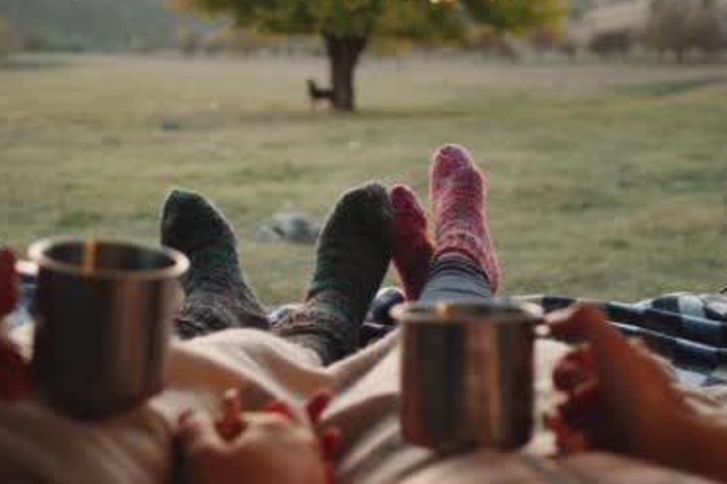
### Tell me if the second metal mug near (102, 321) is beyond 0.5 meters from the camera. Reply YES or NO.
YES.

